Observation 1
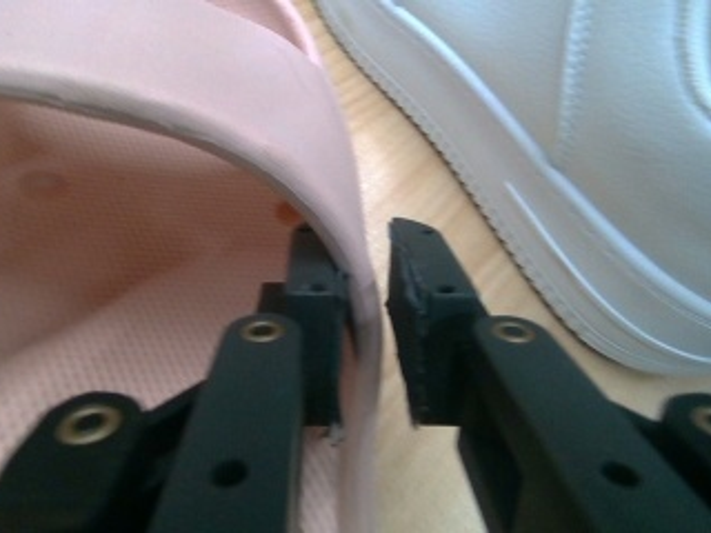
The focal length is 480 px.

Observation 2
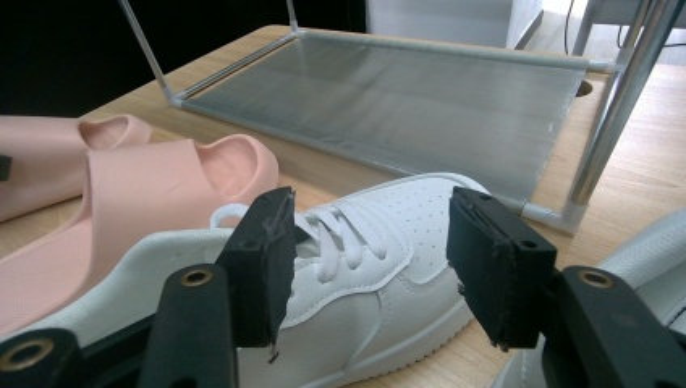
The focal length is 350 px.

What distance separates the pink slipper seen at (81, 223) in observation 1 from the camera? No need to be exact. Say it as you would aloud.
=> Twelve centimetres.
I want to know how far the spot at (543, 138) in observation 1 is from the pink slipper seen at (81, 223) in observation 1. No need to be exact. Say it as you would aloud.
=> Thirteen centimetres.
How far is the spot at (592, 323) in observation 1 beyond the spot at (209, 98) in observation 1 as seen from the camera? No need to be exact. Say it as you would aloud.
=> Nine centimetres.
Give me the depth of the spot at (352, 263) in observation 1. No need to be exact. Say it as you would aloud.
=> Nine centimetres.
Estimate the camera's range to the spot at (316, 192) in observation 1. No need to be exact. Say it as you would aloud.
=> Eight centimetres.
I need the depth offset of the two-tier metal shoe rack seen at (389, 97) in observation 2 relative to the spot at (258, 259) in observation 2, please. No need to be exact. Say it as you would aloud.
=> Thirty-four centimetres.
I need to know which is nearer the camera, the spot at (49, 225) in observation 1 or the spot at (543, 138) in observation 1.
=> The spot at (49, 225) in observation 1.
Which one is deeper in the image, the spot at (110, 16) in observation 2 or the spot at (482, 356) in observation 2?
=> The spot at (110, 16) in observation 2.
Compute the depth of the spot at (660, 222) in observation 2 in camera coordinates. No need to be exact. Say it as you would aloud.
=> Thirteen centimetres.
